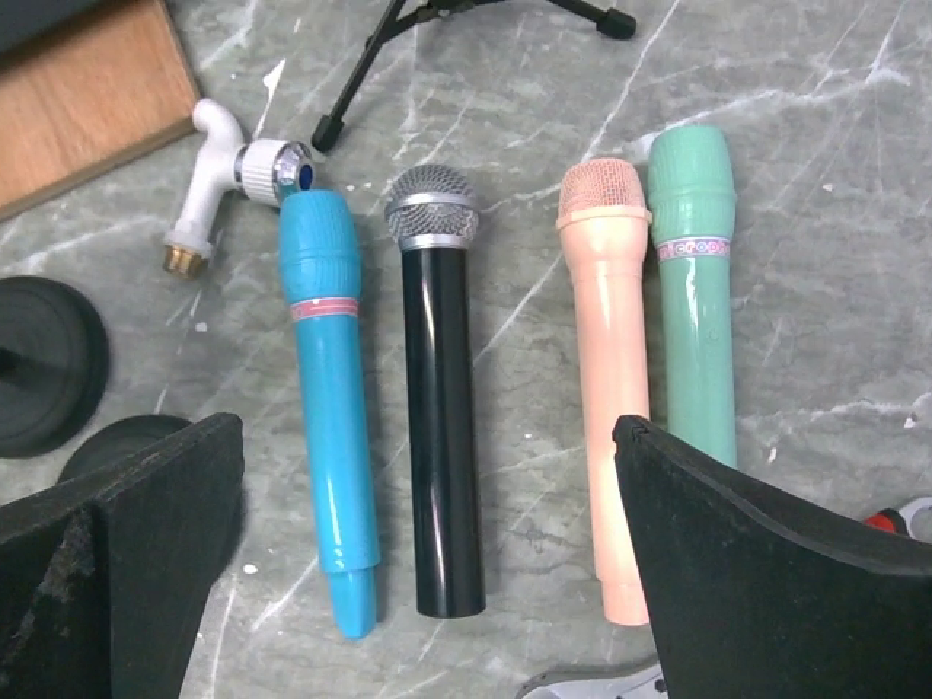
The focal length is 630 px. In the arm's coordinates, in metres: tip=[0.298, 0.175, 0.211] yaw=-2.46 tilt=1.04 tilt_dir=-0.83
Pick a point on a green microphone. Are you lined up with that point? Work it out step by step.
Green microphone: at (693, 197)
Going straight down, the gripper lands at: (483, 440)
Error right in the image ≈ 0.110 m
Error up in the image ≈ 0.120 m
Image right, in the arm's axes = (cos(yaw), sin(yaw)) = (cos(-2.46), sin(-2.46)) = (-0.777, -0.630)
Image up, in the arm's axes = (-sin(yaw), cos(yaw)) = (0.630, -0.777)
Move = error right * image right + error up * image up = 0.110 * (-0.777, -0.630) + 0.120 * (0.630, -0.777) = (-0.010, -0.163) m
Target = tip + move = (0.298, 0.175) + (-0.010, -0.163) = (0.288, 0.012) m
Distance to move = sqrt((-0.010)^2 + (-0.163)^2) = 0.163 m
Lined up (within 0.02 m)? 0.163 >= 0.02, so no
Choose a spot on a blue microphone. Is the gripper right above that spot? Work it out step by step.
Blue microphone: at (321, 258)
Going straight down, the gripper lands at: (483, 440)
Error right in the image ≈ -0.081 m
Error up in the image ≈ 0.094 m
Image right, in the arm's axes = (cos(yaw), sin(yaw)) = (cos(-2.46), sin(-2.46)) = (-0.777, -0.630)
Image up, in the arm's axes = (-sin(yaw), cos(yaw)) = (0.630, -0.777)
Move = error right * image right + error up * image up = -0.081 * (-0.777, -0.630) + 0.094 * (0.630, -0.777) = (0.122, -0.022) m
Target = tip + move = (0.298, 0.175) + (0.122, -0.022) = (0.420, 0.153) m
Distance to move = sqrt(0.122^2 + (-0.022)^2) = 0.124 m
Lined up (within 0.02 m)? 0.124 >= 0.02, so no
